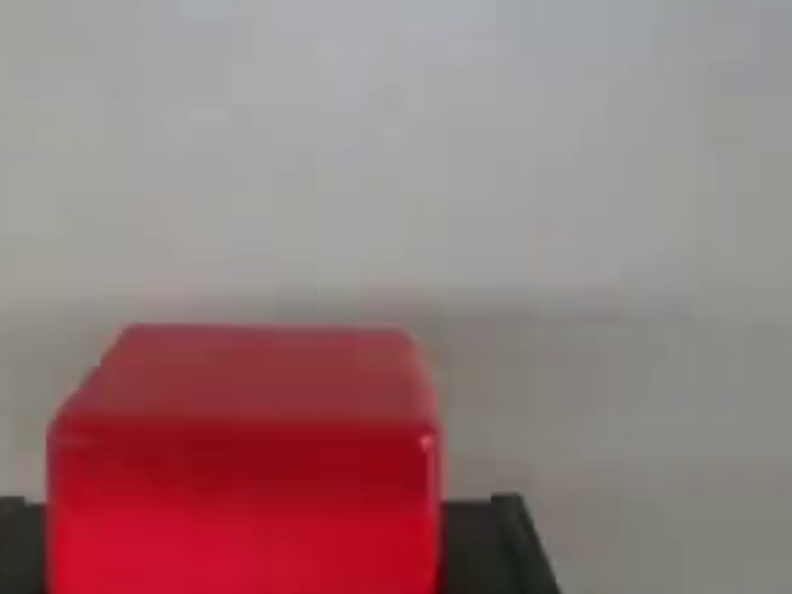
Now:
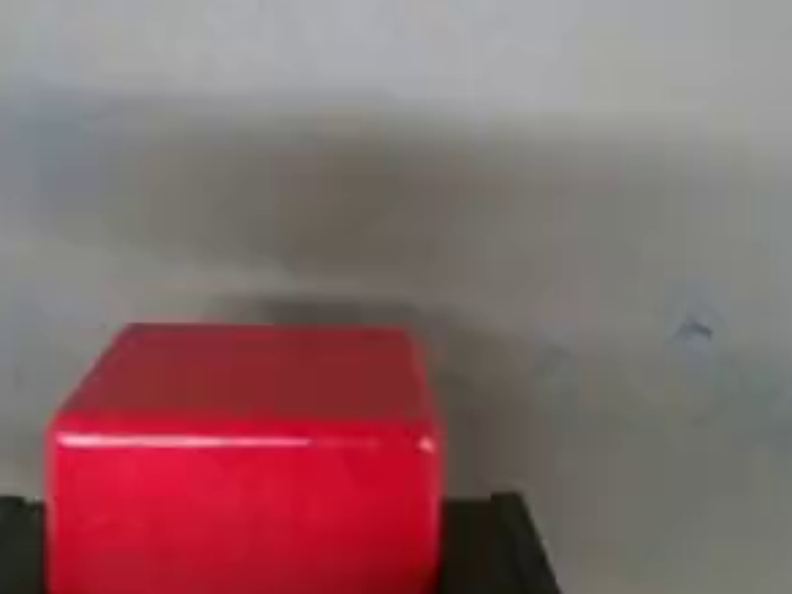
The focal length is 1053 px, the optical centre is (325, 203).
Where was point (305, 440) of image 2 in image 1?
moved
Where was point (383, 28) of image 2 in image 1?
out of view
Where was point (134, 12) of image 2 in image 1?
out of view
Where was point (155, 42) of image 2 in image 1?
out of view
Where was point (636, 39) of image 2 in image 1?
out of view
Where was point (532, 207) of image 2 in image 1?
out of view
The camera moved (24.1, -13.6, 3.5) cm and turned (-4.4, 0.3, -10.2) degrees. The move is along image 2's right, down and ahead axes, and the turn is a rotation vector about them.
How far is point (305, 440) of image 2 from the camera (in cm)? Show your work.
In image 1: it moved, so can't triangulate
Estimated depth ≈ 12.0 cm
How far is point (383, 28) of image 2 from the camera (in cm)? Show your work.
In image 1: out of view, so can't triangulate
Estimated depth ≈ 22.2 cm
